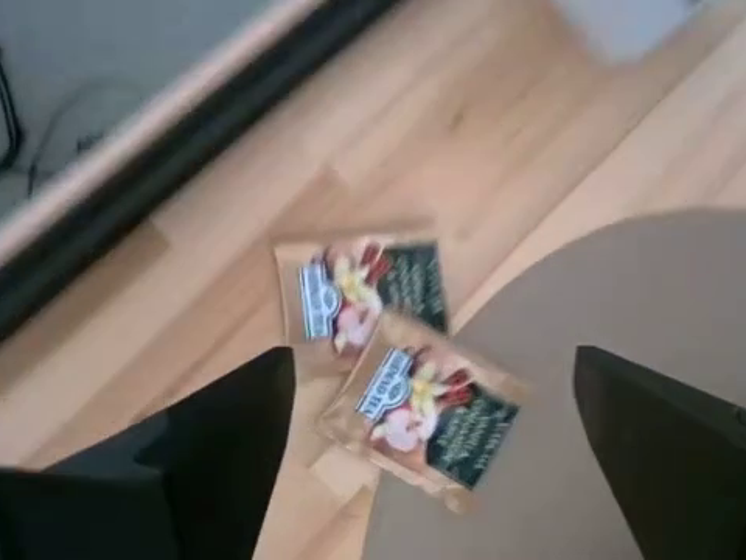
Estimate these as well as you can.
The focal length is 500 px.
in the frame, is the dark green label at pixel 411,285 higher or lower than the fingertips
In the frame, the dark green label at pixel 411,285 appears higher than the fingertips.
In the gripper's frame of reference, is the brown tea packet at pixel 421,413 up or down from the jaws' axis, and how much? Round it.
In the end effector's frame, the vertical correction needed to align with the brown tea packet at pixel 421,413 is 0.08 m down.
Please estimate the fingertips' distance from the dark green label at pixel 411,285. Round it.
The dark green label at pixel 411,285 is 0.13 m away.
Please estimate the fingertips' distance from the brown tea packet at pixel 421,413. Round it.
The brown tea packet at pixel 421,413 is 0.12 m away.
